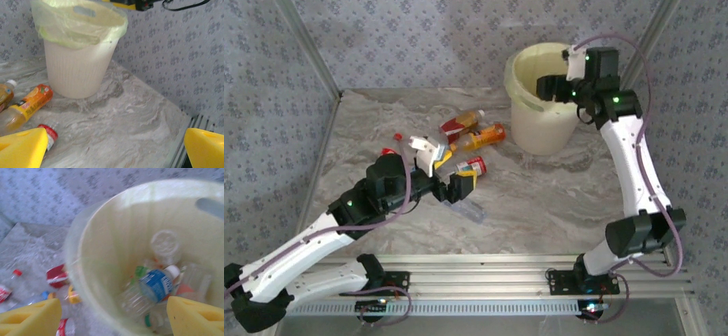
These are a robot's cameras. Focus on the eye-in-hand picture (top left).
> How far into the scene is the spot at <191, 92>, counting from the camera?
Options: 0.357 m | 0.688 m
0.688 m
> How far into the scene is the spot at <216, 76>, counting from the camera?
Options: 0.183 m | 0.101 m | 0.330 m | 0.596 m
0.596 m
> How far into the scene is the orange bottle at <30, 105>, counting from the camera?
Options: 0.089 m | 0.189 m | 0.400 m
0.400 m
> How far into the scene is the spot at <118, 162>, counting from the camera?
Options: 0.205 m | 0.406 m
0.406 m
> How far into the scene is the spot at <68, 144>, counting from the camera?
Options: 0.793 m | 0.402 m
0.402 m
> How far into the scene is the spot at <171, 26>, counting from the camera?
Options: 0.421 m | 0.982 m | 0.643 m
0.643 m
